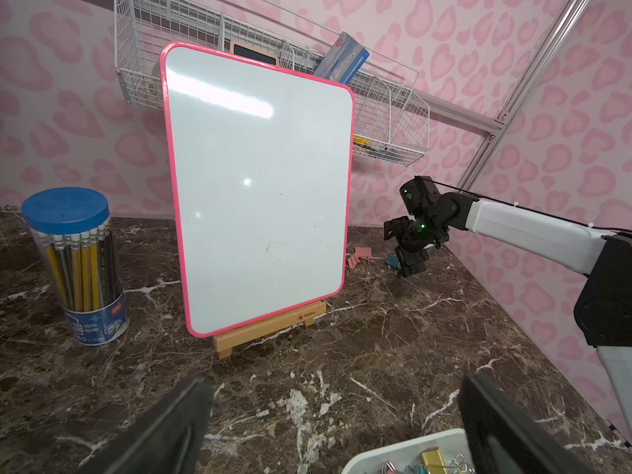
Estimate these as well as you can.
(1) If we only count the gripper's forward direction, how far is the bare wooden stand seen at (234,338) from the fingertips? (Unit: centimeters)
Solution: About 21.8 cm
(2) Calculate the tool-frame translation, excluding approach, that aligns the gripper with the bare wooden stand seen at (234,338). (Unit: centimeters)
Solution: Left by 14.6 cm, down by 20.9 cm
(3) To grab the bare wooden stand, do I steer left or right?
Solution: Left
